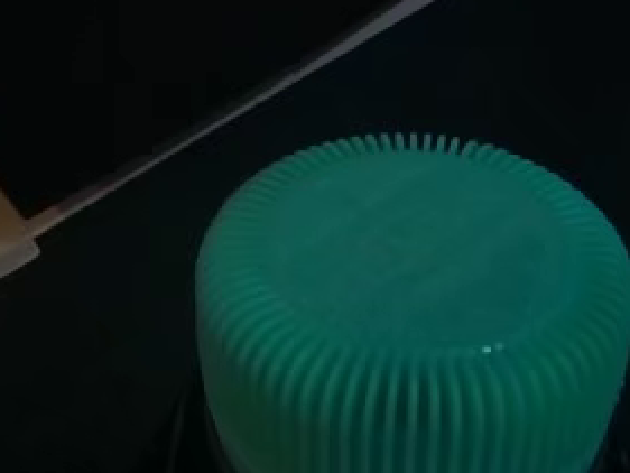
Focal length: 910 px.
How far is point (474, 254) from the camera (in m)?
0.066
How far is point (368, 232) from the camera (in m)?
0.064
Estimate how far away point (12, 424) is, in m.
0.524
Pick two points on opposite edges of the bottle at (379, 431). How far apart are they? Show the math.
Real size ≈ 3.1 cm
Edges: (214, 431), (606, 431)
Apparent size = 606 - 214 = 392 px
